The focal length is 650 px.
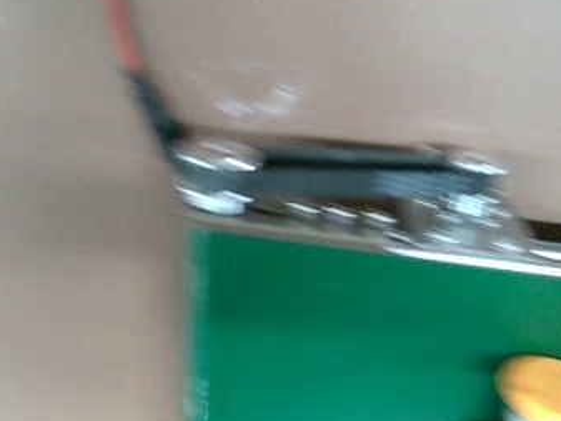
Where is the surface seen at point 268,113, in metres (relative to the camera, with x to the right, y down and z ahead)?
(-0.005, -0.043, 0.295)

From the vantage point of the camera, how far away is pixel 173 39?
286 mm

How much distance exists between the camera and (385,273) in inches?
9.62

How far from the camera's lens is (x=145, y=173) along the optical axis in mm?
312

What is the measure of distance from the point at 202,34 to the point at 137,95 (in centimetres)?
4.1

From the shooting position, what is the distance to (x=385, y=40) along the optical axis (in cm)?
27.8

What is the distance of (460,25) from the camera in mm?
272

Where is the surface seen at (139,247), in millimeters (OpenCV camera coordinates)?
(-73, 19, 329)

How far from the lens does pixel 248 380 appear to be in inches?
10.73

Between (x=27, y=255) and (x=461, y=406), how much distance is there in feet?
0.751

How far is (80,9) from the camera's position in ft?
0.932

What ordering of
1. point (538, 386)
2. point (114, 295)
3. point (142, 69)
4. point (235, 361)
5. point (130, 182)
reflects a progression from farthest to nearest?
point (114, 295) → point (130, 182) → point (142, 69) → point (235, 361) → point (538, 386)

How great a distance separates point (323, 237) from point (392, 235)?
26 mm

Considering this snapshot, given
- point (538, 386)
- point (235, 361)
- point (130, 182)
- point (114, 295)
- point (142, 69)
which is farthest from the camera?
point (114, 295)

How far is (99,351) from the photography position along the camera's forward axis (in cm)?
35.8

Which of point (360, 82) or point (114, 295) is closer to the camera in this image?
point (360, 82)

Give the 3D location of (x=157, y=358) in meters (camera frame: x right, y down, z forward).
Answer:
(-0.069, 0.083, 0.356)

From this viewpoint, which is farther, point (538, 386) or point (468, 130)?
point (468, 130)

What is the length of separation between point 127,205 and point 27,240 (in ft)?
0.198

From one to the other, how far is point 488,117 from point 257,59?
0.342 feet

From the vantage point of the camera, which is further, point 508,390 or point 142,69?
point 142,69

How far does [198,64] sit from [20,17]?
0.082 m

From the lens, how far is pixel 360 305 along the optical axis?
0.251 m
